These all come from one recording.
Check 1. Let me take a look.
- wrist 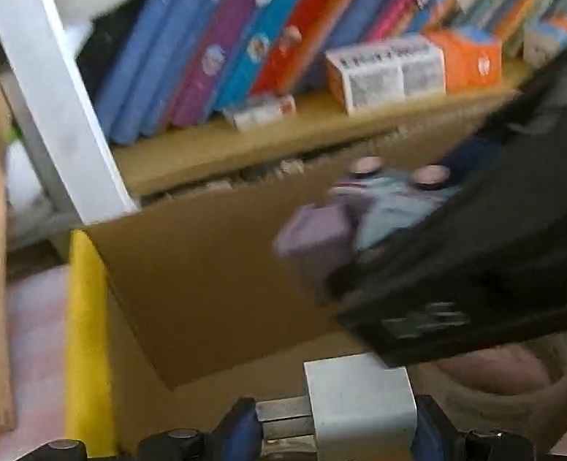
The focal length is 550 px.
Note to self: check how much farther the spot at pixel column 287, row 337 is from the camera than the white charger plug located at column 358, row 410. 6.9 inches
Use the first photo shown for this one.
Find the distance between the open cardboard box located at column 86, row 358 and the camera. 7.1 inches
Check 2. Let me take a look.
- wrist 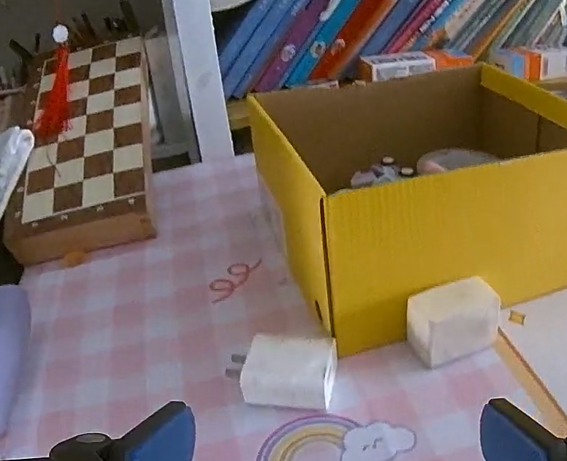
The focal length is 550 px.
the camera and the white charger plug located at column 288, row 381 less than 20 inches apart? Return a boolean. true
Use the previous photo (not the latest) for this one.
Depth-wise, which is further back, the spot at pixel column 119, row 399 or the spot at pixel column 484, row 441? the spot at pixel column 119, row 399
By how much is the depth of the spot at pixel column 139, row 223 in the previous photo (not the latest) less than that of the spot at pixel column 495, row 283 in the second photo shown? 4.2 inches
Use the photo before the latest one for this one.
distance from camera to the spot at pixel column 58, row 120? 14.2 inches
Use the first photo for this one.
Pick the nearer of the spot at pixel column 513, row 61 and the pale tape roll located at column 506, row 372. the pale tape roll located at column 506, row 372
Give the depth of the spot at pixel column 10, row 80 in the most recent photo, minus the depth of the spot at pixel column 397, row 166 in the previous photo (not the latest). 18.4 inches
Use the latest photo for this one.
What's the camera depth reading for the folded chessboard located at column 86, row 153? 20.2 inches
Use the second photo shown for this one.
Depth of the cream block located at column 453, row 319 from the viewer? 12.3 inches
